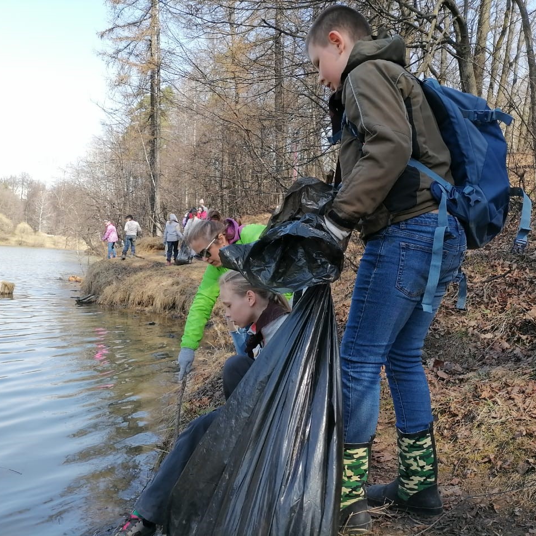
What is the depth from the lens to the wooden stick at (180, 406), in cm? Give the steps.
Edge pixels: (184, 376), (174, 442)
Physical span parallel to the image plane ≈ 38.3 cm
Span in the image = sqrt((184 - 174)^2 + (442 - 376)^2) = 67 px
Focal length ≈ 510 px
Depth = focal length * physical span / span in the image = 510 * 38.3 / 67 = 291.5 cm
